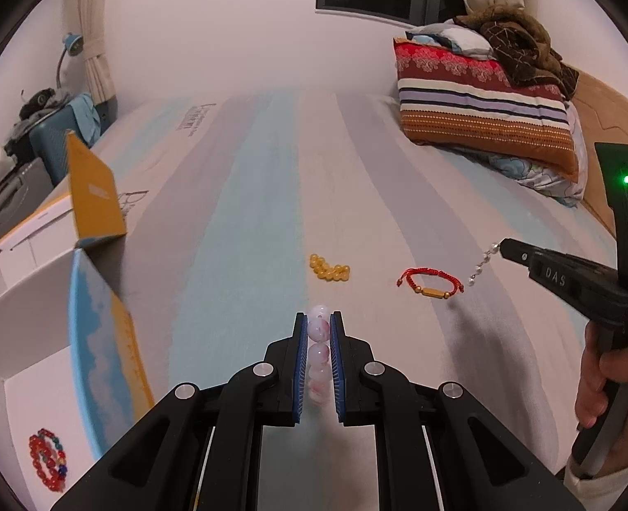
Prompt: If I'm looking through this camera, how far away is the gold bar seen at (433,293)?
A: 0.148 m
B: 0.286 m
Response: B

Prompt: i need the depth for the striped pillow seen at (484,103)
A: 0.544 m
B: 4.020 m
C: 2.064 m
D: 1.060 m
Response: A

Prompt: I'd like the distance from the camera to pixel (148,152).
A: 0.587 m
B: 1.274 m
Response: A

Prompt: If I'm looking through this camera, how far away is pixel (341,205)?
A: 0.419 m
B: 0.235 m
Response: A

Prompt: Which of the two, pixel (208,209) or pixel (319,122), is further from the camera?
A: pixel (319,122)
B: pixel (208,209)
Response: A

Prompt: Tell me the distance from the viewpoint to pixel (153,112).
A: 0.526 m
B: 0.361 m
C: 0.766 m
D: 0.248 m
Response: C

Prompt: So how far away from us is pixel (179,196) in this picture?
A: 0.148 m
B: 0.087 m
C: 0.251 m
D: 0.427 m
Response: D

